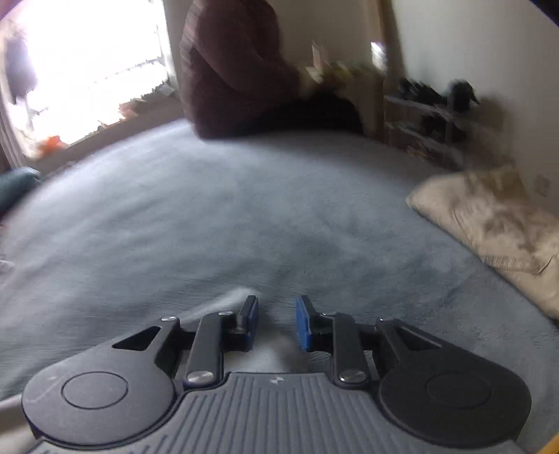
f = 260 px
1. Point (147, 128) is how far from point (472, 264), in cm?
219.6 cm
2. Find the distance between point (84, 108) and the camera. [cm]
185.4 cm
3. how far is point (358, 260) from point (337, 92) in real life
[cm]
65.3 cm
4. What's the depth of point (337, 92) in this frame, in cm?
68.2 cm
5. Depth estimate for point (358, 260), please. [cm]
22.7 cm
